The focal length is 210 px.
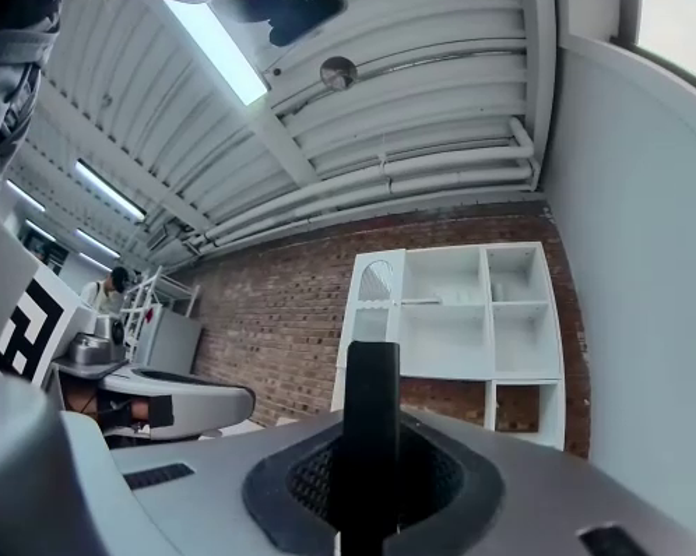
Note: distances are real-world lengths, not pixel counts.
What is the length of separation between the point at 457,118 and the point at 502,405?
6.125 feet

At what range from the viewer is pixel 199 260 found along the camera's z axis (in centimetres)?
337.9

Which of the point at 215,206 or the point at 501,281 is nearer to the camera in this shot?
the point at 501,281

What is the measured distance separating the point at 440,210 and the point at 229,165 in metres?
2.128

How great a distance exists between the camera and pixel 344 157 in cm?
175.9

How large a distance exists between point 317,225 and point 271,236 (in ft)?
2.221

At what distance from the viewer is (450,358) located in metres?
0.955

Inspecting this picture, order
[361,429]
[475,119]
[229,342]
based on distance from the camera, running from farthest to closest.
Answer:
[229,342] > [475,119] > [361,429]

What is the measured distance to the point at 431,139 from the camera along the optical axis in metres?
1.421

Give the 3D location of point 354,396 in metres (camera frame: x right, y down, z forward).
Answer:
(0.002, 0.050, 0.082)

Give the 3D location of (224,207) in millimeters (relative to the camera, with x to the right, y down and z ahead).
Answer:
(-1633, -933, 2622)

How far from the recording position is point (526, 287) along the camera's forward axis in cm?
91.0

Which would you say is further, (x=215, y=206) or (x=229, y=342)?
(x=215, y=206)

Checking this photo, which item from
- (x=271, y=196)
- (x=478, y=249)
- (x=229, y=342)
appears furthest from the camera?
(x=271, y=196)

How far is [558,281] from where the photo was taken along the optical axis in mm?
887

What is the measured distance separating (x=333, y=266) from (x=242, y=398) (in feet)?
5.394

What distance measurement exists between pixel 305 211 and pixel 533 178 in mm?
1810

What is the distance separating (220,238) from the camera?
8.506 feet

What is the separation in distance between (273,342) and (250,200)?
172.1 cm

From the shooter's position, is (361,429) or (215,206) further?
(215,206)

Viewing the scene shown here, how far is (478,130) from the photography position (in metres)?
1.237

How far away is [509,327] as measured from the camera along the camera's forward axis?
875mm

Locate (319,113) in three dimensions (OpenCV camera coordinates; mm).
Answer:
(-257, -1260, 1447)
